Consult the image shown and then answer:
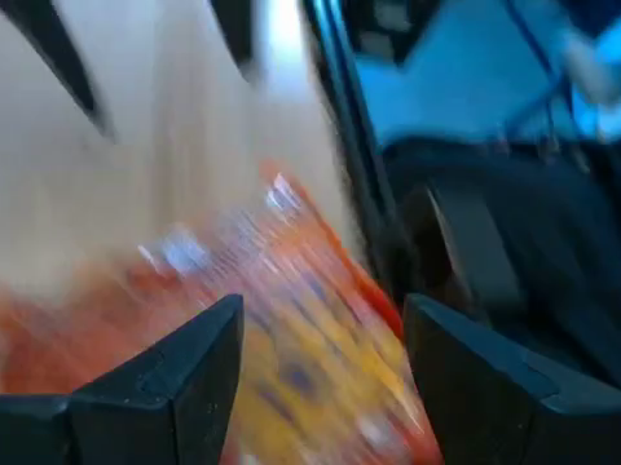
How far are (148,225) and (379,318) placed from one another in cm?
11.8

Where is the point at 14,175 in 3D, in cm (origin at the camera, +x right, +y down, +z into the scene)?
(-13.5, -2.6, 18.2)

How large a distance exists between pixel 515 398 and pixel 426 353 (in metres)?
0.03

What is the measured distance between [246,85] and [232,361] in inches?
8.00

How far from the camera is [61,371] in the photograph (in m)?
0.15

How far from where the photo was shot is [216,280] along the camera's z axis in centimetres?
18.9

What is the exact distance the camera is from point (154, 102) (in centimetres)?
22.6

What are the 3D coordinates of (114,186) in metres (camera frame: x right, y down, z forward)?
(-0.094, -0.022, 0.195)

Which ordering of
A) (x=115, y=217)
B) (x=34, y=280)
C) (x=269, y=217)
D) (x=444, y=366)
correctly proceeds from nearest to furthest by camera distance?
1. (x=444, y=366)
2. (x=34, y=280)
3. (x=115, y=217)
4. (x=269, y=217)

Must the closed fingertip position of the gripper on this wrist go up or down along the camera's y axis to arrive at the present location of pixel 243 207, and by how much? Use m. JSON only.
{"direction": "up", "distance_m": 0.033}

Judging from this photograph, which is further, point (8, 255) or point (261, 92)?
point (261, 92)

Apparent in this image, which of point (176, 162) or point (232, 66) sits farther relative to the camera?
point (232, 66)

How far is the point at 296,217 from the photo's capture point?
0.22 m

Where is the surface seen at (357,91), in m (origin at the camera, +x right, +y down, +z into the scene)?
(0.029, -0.089, 0.267)

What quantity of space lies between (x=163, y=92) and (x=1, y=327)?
0.477 ft

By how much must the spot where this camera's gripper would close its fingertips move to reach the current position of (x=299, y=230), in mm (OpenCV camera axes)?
(-9, -21, 107)

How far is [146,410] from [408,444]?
0.509 feet

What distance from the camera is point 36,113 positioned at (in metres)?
0.20

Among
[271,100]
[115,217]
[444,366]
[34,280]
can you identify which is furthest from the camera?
[271,100]

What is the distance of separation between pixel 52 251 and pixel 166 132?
0.09 metres

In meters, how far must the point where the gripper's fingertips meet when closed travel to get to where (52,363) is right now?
0.11

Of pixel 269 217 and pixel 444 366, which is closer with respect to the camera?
pixel 444 366

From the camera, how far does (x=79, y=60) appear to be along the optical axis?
14.0cm

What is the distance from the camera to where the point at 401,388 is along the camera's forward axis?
7.35 inches

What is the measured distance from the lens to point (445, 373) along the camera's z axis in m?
0.09

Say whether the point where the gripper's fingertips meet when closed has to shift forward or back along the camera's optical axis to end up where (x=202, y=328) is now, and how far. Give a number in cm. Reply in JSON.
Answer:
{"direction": "back", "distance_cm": 2.8}

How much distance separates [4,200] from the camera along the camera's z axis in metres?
0.17
